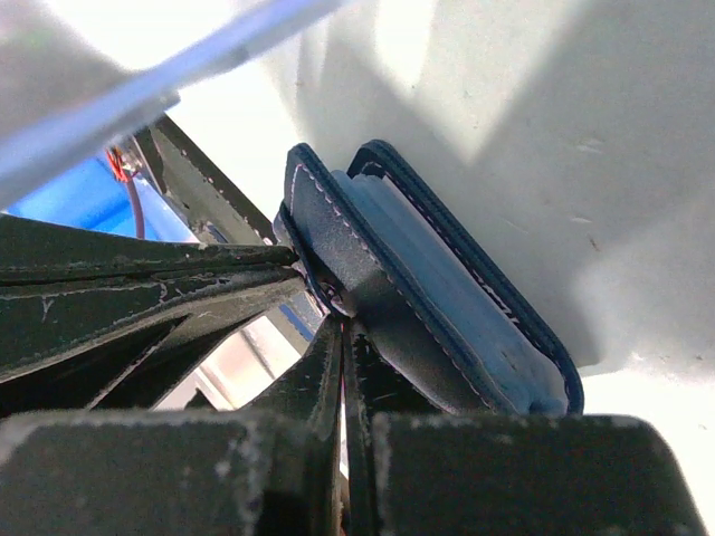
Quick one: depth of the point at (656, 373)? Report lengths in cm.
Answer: 8
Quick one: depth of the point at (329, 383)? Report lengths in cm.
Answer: 9
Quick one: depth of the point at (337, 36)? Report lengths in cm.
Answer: 9
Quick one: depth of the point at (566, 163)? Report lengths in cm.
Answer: 7
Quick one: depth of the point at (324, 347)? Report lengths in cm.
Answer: 11
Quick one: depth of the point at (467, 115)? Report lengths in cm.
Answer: 8
